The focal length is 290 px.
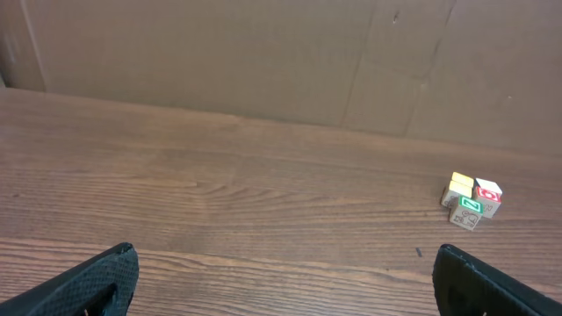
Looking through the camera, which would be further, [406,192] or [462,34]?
[462,34]

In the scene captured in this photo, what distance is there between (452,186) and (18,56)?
810 mm

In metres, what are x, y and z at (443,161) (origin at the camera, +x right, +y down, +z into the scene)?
(0.309, 0.006, 0.544)

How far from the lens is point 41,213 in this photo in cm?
30.8

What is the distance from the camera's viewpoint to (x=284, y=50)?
543mm

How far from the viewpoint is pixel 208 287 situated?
0.853ft

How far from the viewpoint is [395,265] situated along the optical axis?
31.1 cm

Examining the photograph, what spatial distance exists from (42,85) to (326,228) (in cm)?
63.8

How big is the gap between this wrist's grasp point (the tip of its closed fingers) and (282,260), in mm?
216

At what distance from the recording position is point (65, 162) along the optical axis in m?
0.39

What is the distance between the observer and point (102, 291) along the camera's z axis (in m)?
0.07

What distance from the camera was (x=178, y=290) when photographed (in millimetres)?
254

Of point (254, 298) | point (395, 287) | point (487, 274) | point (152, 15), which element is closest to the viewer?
point (487, 274)

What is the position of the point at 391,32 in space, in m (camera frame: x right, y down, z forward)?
(0.203, -0.234, 0.527)

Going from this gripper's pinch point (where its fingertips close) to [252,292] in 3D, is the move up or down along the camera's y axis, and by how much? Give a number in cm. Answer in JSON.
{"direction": "down", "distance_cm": 9.0}

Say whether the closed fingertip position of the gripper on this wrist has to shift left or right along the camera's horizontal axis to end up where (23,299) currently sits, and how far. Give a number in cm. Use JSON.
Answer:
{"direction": "left", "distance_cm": 5.4}

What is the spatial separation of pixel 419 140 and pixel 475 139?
0.15 m

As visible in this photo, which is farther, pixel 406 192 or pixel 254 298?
pixel 406 192

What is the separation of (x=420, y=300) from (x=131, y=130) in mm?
491

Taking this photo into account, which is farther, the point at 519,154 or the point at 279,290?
the point at 519,154

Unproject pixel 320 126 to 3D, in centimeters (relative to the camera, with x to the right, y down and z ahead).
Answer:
(8.4, -6.8, 61.2)

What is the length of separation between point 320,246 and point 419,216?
16.3 centimetres

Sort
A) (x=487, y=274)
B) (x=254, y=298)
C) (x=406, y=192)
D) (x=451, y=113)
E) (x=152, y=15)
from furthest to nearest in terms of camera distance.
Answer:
(x=451, y=113) → (x=152, y=15) → (x=406, y=192) → (x=254, y=298) → (x=487, y=274)

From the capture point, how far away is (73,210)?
12.52 inches

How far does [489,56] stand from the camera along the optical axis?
0.55 m

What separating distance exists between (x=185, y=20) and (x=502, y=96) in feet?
2.15

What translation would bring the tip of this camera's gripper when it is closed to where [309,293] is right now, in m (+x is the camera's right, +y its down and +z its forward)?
(0.027, 0.094, 0.173)
